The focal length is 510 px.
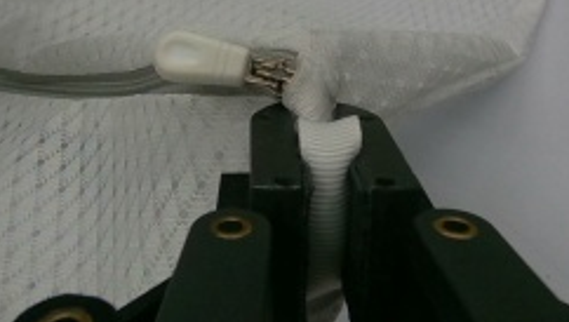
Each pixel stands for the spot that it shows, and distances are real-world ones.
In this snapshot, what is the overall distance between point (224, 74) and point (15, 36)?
151 mm

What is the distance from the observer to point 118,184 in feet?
0.577

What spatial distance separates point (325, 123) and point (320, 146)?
1.1 centimetres

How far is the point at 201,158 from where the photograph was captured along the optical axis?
0.170m

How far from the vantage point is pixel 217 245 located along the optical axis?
6.6 cm

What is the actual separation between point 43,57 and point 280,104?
0.143 m

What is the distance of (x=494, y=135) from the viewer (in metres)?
0.202

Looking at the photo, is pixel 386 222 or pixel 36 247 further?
pixel 36 247

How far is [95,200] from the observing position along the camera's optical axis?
0.174 m

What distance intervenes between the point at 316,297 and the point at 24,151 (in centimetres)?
14.4

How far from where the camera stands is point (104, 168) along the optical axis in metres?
0.180

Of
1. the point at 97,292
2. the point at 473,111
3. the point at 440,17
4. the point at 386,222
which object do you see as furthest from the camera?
the point at 440,17

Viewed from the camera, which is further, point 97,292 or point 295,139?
point 97,292

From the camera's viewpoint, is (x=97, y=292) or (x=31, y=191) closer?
(x=97, y=292)

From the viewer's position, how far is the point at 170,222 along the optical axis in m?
0.164

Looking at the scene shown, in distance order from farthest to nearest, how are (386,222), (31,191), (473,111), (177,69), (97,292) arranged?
(473,111)
(31,191)
(97,292)
(177,69)
(386,222)

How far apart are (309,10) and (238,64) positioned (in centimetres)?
15.7

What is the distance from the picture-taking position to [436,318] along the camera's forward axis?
0.214 feet

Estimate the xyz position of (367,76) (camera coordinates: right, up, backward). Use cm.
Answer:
(2.1, 2.2, -13.0)

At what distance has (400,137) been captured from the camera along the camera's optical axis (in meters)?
0.198

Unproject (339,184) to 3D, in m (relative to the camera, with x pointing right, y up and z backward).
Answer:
(0.009, -0.004, -0.086)

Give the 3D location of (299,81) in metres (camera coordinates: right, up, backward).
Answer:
(0.003, 0.016, -0.100)

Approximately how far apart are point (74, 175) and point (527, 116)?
177 mm
